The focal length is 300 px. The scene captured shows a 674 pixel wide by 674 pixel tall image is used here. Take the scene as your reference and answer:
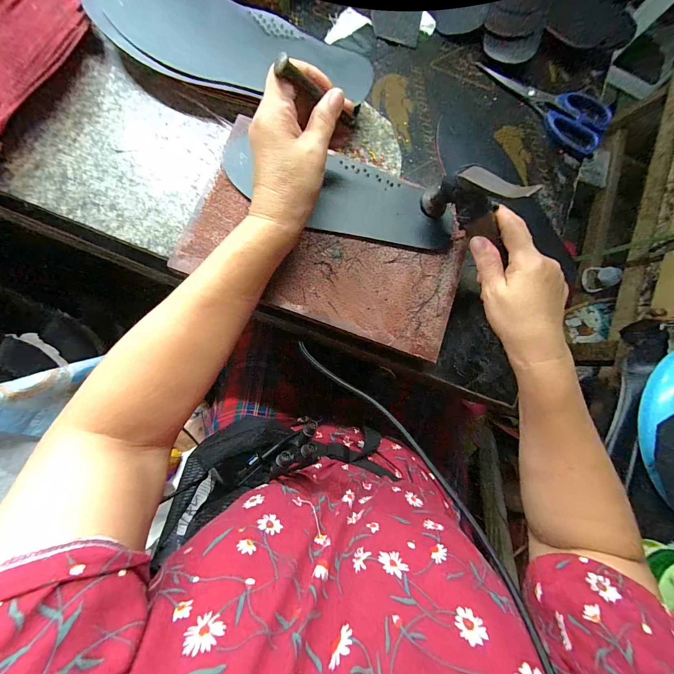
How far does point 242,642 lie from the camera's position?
0.504 ft

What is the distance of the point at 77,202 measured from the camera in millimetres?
311

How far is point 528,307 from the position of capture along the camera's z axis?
0.840 feet

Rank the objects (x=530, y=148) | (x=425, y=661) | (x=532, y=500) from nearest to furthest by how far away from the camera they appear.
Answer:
(x=425, y=661) < (x=532, y=500) < (x=530, y=148)

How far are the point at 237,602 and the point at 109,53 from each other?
52.9cm

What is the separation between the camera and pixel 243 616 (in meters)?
0.168

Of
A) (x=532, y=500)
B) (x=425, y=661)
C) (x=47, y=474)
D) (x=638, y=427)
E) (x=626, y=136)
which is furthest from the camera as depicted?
(x=626, y=136)

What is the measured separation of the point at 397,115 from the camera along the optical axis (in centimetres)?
38.9

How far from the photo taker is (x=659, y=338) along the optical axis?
0.516 metres

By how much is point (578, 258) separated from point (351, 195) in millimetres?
1107

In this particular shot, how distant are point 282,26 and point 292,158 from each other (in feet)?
0.708

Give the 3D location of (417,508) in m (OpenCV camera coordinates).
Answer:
(0.075, 0.161, 0.284)

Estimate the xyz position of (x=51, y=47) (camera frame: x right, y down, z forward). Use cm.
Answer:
(-27.8, -28.2, 29.6)

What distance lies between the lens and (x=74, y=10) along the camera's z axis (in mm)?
314

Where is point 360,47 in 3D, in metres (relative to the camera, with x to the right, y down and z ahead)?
(0.030, -0.374, 0.392)

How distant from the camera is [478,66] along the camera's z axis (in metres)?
0.411

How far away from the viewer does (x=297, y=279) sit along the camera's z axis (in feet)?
1.000

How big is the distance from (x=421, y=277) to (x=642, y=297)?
2.613 ft

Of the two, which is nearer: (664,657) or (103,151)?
(664,657)

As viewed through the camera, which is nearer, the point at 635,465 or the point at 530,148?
the point at 530,148

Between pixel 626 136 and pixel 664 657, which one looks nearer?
pixel 664 657

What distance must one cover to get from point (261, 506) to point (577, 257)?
127.9 cm

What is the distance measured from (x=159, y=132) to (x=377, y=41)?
0.991 feet
